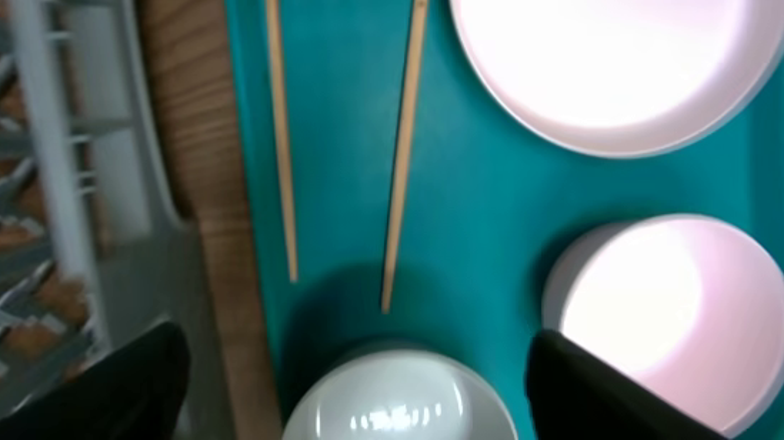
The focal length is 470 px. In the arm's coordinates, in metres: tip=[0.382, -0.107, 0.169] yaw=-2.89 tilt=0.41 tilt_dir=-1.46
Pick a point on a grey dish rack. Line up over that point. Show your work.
Grey dish rack: pixel (116, 242)
Going straight down, the gripper lands at: (340, 229)
Offset right in the picture ≈ -0.089 m
Offset up in the picture ≈ 0.006 m, after correcting for the viewing angle (in raw pixels, the point is below the landing spot)
Picture right, in the arm's axes = (cos(yaw), sin(yaw)) = (cos(-2.89), sin(-2.89)) = (-0.969, -0.249)
Picture up, in the arm's axes = (-sin(yaw), cos(yaw)) = (0.249, -0.969)
Move = offset right · picture right + offset up · picture up = -0.089 · (-0.969, -0.249) + 0.006 · (0.249, -0.969) = (0.088, 0.016) m
New position = tip + move = (0.382, -0.107) + (0.088, 0.016) = (0.470, -0.091) m
Length of the move = √(0.088² + 0.016²) = 0.089 m
Already lined up (within 0.02 m)? 0.089 ≥ 0.02, so no
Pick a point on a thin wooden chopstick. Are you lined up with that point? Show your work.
Thin wooden chopstick: pixel (394, 226)
Going straight down, the gripper lands at: (340, 229)
Offset right in the picture ≈ 0.030 m
Offset up in the picture ≈ 0.001 m
Picture right, in the arm's axes = (cos(yaw), sin(yaw)) = (cos(-2.89), sin(-2.89)) = (-0.969, -0.249)
Picture up, in the arm's axes = (-sin(yaw), cos(yaw)) = (0.249, -0.969)
Move = offset right · picture right + offset up · picture up = 0.030 · (-0.969, -0.249) + 0.001 · (0.249, -0.969) = (-0.029, -0.008) m
New position = tip + move = (0.382, -0.107) + (-0.029, -0.008) = (0.353, -0.115) m
Length of the move = √((-0.029)² + (-0.008)²) = 0.030 m
Lined up (within 0.02 m)? 0.030 ≥ 0.02, so no
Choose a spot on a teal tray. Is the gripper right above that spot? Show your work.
Teal tray: pixel (509, 195)
Going straight down, the gripper lands at: (340, 229)
Offset right in the picture ≈ 0.096 m
Offset up in the picture ≈ 0.020 m
Picture right, in the arm's axes = (cos(yaw), sin(yaw)) = (cos(-2.89), sin(-2.89)) = (-0.969, -0.249)
Picture up, in the arm's axes = (-sin(yaw), cos(yaw)) = (0.249, -0.969)
Move = offset right · picture right + offset up · picture up = 0.096 · (-0.969, -0.249) + 0.020 · (0.249, -0.969) = (-0.088, -0.043) m
New position = tip + move = (0.382, -0.107) + (-0.088, -0.043) = (0.294, -0.150) m
Length of the move = √((-0.088)² + (-0.043)²) = 0.098 m
Lined up (within 0.02 m)? 0.098 ≥ 0.02, so no
